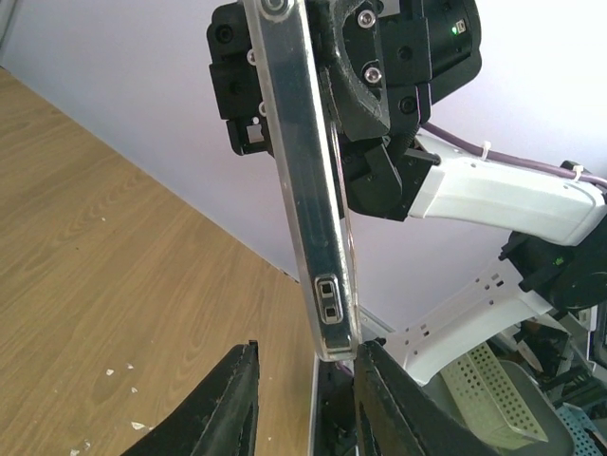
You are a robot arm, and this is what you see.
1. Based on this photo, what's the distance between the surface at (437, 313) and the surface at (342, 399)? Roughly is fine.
I'd say 19 cm.
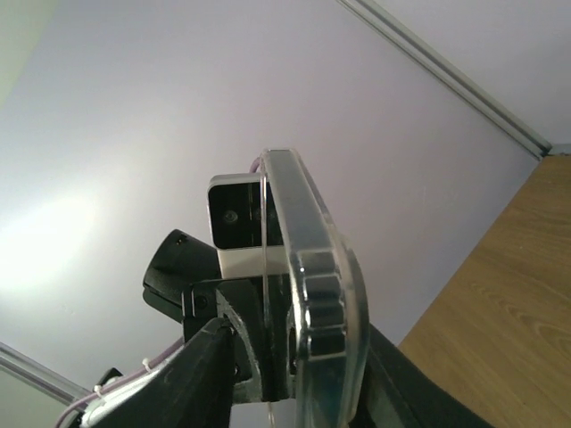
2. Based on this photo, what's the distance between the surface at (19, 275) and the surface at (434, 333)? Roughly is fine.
I'd say 85 cm.
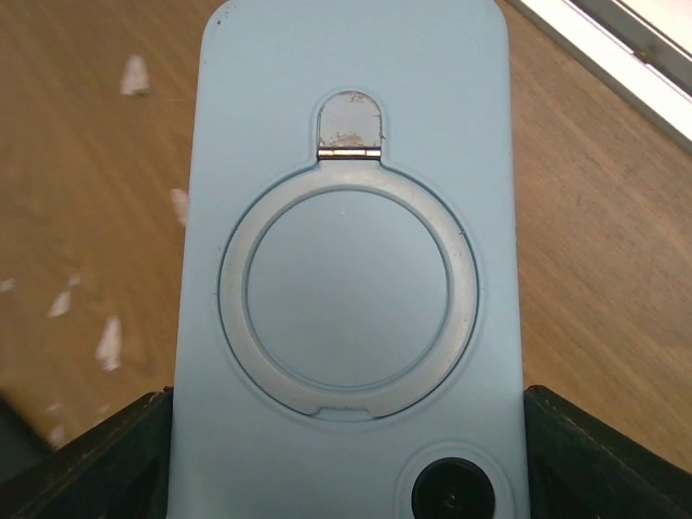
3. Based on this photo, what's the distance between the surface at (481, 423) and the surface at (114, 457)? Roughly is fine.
I'd say 7 cm.
